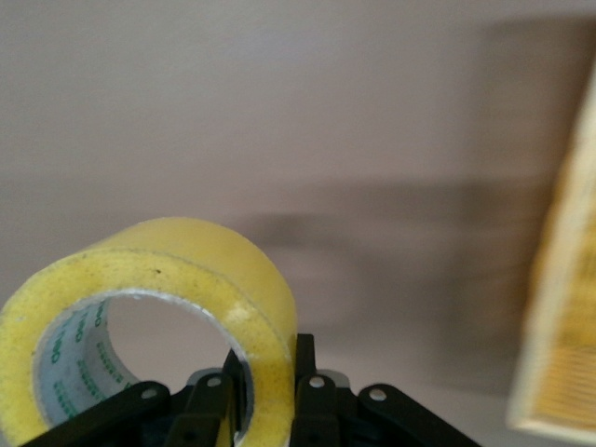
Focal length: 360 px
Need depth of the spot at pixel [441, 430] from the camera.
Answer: 3.7 inches
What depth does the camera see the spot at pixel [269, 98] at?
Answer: 10.1 inches
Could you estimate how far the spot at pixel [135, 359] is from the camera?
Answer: 13.3 inches
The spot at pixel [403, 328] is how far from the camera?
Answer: 11.8 inches
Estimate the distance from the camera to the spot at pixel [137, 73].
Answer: 10.2 inches
